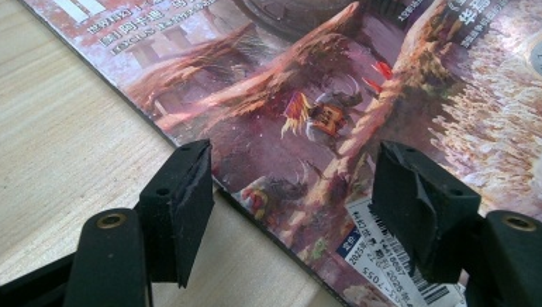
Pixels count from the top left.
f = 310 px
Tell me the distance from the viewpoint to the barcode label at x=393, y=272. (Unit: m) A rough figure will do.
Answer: Approx. 0.10 m.
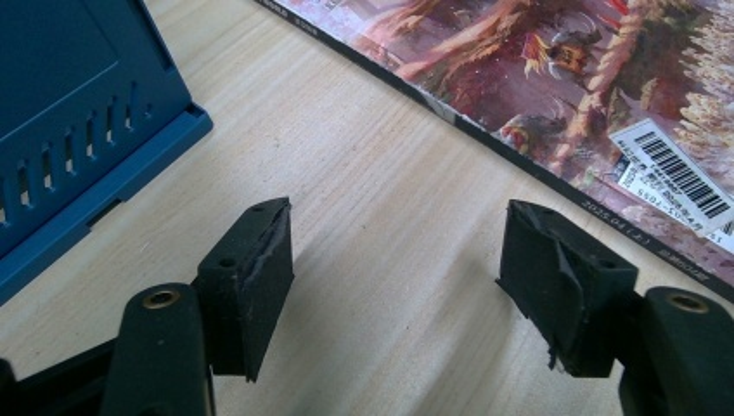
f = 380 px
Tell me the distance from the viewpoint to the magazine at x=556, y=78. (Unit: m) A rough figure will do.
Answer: Approx. 0.14 m.
